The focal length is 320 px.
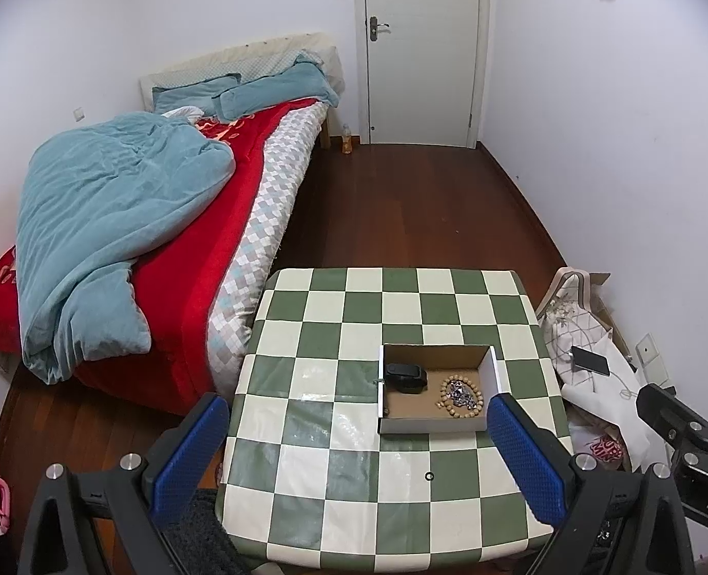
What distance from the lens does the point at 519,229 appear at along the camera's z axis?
5.065 ft

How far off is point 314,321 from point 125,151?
39.80 inches

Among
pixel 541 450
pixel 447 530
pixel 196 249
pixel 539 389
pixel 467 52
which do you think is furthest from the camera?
pixel 467 52

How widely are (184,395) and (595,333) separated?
1.219 m

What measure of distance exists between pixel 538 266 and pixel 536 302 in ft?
0.818

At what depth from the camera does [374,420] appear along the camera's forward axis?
45.9 cm

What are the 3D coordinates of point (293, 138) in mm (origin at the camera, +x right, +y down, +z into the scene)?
(-263, -652, 1251)

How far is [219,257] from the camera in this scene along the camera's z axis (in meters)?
0.677

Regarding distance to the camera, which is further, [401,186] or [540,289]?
[401,186]

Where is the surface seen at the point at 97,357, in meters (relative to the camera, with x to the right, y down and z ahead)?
(-0.530, 0.136, 0.477)

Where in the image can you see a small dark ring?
[429,476]

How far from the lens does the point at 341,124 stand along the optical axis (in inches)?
87.06

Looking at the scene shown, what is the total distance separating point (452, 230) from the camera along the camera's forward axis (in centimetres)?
152.8

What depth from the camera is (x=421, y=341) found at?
21.97 inches

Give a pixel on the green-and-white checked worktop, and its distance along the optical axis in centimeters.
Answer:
[333,436], 44.3 centimeters

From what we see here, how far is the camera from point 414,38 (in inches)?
65.52

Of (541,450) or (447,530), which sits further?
(447,530)

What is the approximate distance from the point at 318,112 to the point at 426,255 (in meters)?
1.023

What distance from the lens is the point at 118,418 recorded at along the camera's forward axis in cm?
85.9
